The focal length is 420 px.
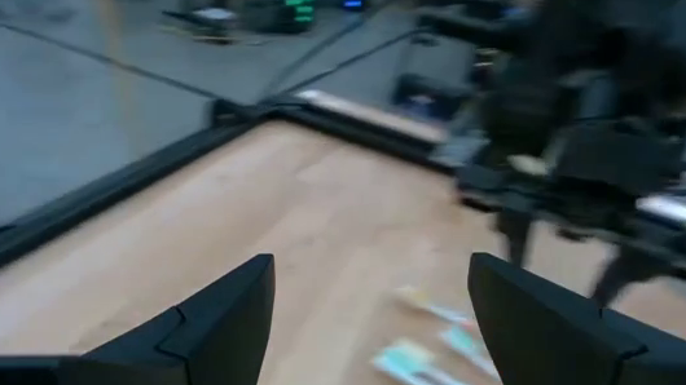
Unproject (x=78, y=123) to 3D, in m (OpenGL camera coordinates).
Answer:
(-1.513, 0.395, -2.334)

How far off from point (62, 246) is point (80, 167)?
73.78 inches

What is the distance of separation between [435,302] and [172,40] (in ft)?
13.93

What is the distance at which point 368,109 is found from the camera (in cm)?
80.7

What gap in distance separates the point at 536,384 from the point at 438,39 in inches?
51.51

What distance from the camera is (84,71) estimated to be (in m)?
3.00

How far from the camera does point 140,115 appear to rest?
100.06 inches

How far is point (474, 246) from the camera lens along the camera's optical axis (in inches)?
19.85

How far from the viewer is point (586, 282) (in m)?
0.48

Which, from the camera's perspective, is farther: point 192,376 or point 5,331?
point 5,331

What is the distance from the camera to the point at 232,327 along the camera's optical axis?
74mm

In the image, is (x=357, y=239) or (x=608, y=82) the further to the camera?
(x=357, y=239)

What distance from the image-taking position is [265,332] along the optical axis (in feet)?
0.31

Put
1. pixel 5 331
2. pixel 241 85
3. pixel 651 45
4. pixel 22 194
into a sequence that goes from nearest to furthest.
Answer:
pixel 651 45 → pixel 5 331 → pixel 22 194 → pixel 241 85

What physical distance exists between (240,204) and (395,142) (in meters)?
0.29

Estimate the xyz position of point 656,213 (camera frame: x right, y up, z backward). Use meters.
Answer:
(0.454, -0.031, -0.615)

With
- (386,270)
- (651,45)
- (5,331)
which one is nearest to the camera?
(651,45)

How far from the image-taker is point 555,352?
7.3 cm

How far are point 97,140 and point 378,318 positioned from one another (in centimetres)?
232.0

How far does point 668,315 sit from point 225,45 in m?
4.29

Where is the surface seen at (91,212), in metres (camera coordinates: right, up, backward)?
(-0.264, -0.021, -0.429)

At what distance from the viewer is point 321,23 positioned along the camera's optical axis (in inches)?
207.54

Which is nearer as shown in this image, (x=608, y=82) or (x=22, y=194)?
(x=608, y=82)
